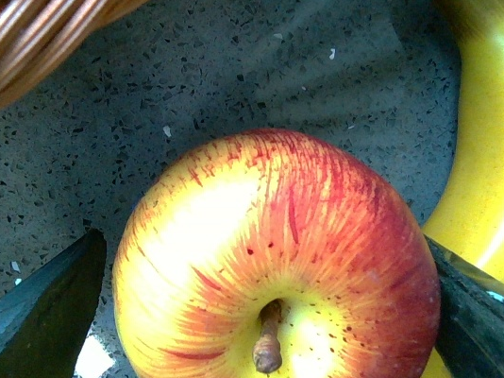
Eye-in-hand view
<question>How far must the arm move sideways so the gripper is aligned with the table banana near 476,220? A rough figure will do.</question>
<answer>right 7 centimeters</answer>
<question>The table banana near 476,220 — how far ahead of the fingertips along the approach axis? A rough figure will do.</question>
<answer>1 centimeter</answer>
